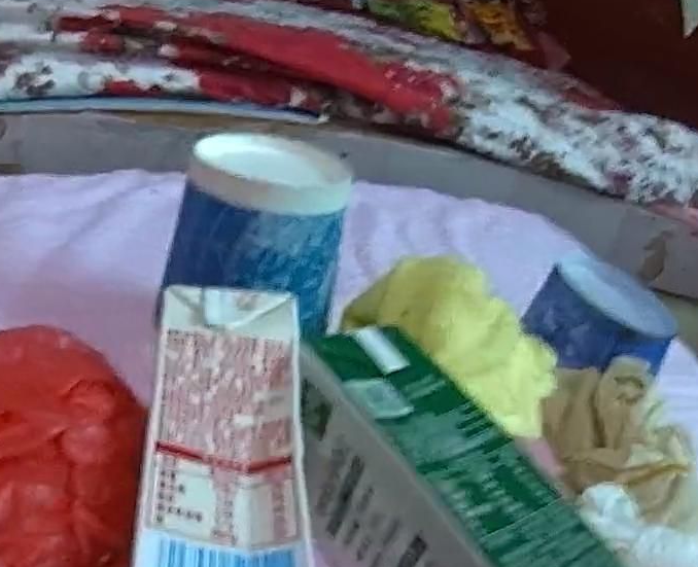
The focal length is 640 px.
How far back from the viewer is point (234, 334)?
6.21 inches

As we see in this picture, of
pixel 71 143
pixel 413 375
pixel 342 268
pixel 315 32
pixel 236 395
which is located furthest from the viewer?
pixel 315 32

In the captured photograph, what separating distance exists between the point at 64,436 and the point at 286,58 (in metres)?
0.403

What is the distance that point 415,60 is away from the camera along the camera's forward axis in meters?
0.583

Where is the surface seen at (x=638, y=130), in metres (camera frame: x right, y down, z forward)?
(0.373, -0.214, 0.729)

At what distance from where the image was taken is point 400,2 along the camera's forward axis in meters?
1.261

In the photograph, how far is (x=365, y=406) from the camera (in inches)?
6.07

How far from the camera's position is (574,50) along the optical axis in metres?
1.374

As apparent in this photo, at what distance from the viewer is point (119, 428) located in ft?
0.420

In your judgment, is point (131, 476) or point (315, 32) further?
point (315, 32)

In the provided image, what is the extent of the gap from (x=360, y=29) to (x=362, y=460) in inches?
32.11

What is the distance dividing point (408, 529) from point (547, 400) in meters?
0.118

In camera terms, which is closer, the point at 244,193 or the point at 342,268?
the point at 244,193

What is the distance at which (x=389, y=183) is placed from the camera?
51.7cm

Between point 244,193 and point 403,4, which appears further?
point 403,4

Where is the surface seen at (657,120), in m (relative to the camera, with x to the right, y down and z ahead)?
(0.430, -0.247, 0.778)

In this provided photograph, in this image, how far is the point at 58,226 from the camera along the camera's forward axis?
30.1 cm

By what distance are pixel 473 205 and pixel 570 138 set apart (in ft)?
0.658

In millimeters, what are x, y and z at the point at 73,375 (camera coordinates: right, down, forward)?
(-64, 20, 136)

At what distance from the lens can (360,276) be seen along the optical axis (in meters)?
0.333

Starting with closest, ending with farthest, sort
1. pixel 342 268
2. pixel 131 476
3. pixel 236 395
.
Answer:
pixel 131 476
pixel 236 395
pixel 342 268

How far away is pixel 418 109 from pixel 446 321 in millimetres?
349

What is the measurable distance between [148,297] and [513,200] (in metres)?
0.409
